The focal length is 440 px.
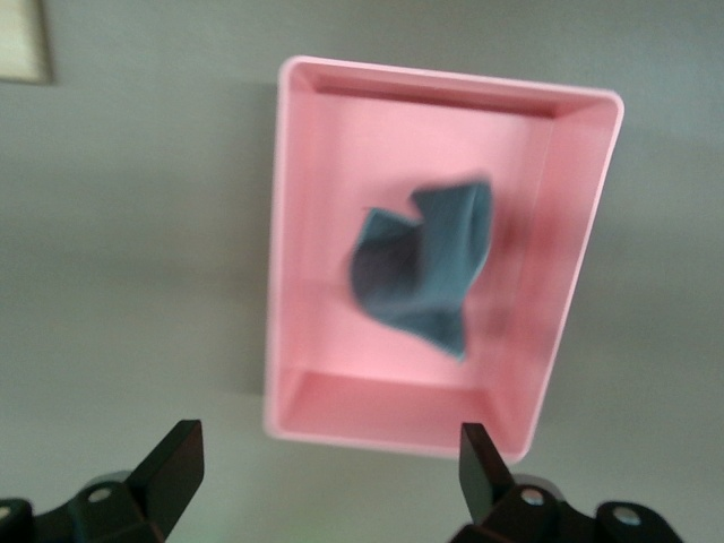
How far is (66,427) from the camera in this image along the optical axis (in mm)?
530

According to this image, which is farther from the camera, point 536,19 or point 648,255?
point 648,255

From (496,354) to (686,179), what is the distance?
0.252 m

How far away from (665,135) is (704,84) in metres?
0.049

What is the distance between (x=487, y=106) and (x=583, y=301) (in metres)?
0.226

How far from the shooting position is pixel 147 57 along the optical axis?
1.297 feet

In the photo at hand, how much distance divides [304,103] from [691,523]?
679 millimetres

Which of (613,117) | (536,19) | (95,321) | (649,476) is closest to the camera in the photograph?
(613,117)

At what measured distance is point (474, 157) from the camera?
0.416m

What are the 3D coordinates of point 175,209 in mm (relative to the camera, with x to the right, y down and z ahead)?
(-191, -64, 441)

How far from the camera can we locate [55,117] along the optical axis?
414mm

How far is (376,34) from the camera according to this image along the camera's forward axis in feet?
1.263

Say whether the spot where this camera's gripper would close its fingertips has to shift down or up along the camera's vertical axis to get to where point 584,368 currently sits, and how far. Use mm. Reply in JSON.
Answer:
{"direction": "down", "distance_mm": 46}

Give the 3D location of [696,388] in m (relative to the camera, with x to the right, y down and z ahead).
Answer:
(0.374, 0.130, 0.489)

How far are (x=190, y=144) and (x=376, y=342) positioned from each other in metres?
0.276

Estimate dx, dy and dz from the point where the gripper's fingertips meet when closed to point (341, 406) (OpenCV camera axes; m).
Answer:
(-0.013, 0.076, 0.282)

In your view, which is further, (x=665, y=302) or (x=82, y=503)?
(x=665, y=302)

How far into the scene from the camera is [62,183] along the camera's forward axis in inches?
17.12

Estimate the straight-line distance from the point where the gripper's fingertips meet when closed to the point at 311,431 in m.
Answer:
0.262

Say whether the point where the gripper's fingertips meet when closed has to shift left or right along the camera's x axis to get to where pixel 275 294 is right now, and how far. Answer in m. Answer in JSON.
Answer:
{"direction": "left", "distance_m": 0.062}

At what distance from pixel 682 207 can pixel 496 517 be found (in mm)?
448

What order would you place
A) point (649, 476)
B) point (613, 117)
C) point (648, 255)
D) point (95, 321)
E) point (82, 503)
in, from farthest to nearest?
point (649, 476) → point (95, 321) → point (648, 255) → point (613, 117) → point (82, 503)

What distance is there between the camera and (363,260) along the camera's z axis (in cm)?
43.1

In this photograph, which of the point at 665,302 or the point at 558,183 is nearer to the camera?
the point at 558,183

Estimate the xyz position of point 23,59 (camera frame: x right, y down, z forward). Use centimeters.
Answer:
(-30.6, -19.2, 39.0)

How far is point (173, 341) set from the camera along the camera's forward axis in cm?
48.8

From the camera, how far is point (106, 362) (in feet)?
1.638
